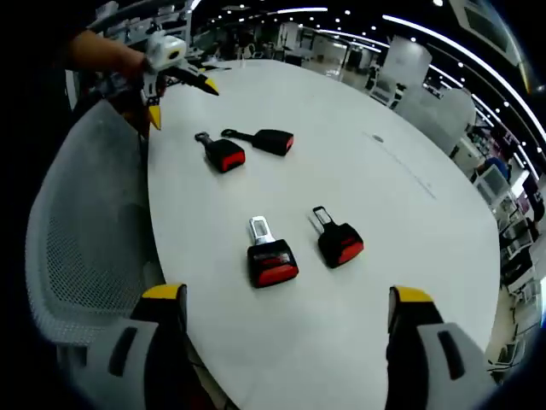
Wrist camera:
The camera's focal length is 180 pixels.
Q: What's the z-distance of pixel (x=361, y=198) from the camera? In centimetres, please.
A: 29.7
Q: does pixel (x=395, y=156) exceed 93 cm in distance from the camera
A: nope
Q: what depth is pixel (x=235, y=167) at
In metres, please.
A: 0.299
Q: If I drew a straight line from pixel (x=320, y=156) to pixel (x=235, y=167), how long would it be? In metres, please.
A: 0.172
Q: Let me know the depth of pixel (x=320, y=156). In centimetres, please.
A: 35.4
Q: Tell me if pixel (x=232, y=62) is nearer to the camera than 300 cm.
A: yep
